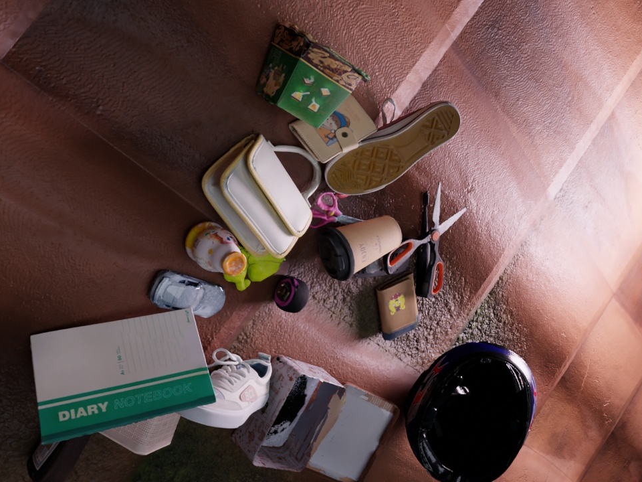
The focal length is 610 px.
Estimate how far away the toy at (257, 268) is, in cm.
95.3
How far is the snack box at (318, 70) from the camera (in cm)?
86.8
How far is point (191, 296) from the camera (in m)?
0.884
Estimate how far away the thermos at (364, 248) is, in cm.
103.2
